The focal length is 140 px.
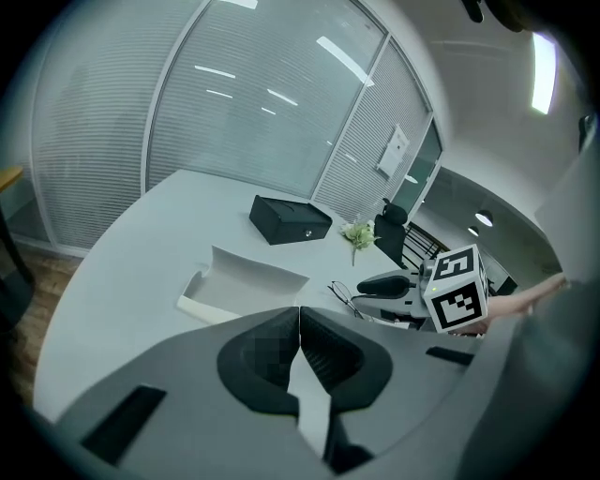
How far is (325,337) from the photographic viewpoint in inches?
2.90

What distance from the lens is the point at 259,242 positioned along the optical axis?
35.9 centimetres

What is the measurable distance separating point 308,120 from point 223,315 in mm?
1071

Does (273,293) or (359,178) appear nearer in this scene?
(273,293)

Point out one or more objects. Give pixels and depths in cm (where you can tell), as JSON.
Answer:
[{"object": "glasses", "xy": [347, 295]}, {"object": "case", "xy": [245, 282], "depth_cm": 23.7}]

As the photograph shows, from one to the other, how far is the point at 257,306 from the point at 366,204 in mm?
1598

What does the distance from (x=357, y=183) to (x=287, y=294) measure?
1.325m

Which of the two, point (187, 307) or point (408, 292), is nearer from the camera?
point (187, 307)

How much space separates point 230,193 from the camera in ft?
1.840

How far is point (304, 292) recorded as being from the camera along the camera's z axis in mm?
277

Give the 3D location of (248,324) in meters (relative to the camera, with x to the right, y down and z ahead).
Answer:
(-0.028, 0.047, 0.069)

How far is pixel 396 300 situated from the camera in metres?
0.176

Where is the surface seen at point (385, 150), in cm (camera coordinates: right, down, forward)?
(85.1, -89.0, 115.1)

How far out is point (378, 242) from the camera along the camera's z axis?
0.944m

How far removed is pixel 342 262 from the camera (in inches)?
17.61

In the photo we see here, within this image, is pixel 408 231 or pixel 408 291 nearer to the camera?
pixel 408 291

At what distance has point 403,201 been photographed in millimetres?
1940

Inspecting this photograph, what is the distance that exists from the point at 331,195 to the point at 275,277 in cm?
111.4
